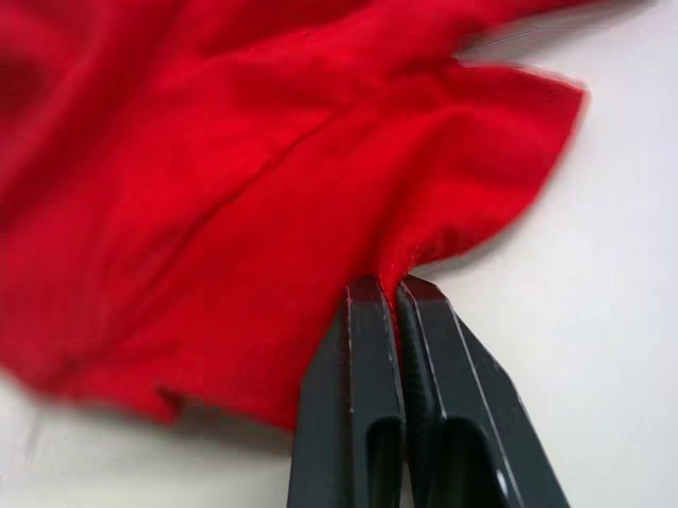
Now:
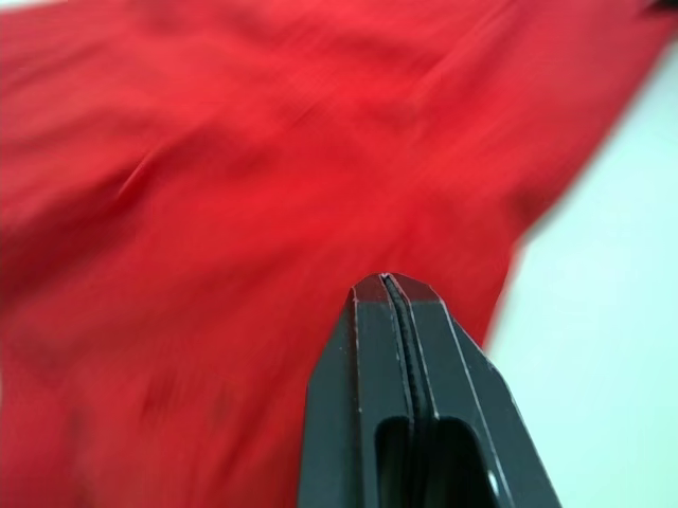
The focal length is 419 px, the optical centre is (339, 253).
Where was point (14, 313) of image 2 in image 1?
out of view
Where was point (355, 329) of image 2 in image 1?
on the gripper
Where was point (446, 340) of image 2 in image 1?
on the gripper
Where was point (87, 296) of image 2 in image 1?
out of view
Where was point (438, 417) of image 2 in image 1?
on the gripper
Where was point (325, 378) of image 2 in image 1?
on the gripper
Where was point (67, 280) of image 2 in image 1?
out of view
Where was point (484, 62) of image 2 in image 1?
out of view
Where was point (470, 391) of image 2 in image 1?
on the gripper
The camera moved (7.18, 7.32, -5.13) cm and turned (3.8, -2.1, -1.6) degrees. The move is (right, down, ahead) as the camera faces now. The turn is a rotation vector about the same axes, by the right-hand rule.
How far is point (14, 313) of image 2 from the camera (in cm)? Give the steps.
In image 1: out of view, so can't triangulate
Depth ≈ 12.6 cm
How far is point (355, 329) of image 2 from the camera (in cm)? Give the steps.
In image 1: it moves with the camera, so can't triangulate
Depth ≈ 6.8 cm
